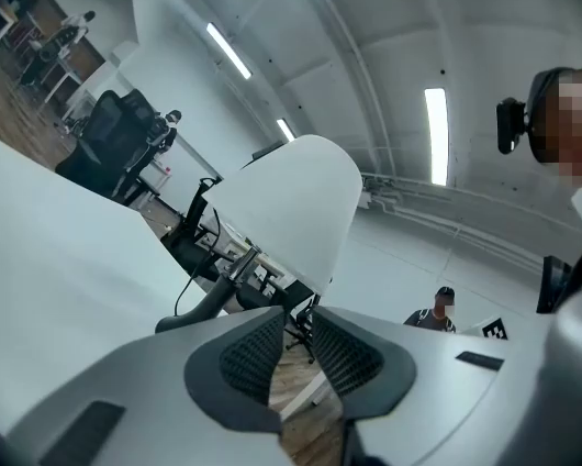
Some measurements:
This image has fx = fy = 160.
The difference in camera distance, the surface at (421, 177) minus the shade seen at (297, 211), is eight feet.
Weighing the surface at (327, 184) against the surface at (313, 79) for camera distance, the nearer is the surface at (327, 184).
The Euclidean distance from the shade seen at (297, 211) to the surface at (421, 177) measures eleven feet.
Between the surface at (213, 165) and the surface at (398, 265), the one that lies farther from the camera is the surface at (213, 165).
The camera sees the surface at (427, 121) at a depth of five feet.
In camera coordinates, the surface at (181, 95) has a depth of eight feet.
